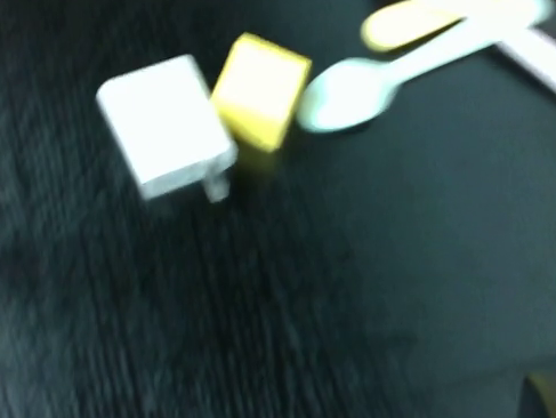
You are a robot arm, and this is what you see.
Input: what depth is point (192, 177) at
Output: 343 mm.
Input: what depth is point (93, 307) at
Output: 329 mm.
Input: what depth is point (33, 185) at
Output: 343 mm.
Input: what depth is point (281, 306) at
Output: 341 mm.
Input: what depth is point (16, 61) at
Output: 361 mm.
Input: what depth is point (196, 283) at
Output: 339 mm.
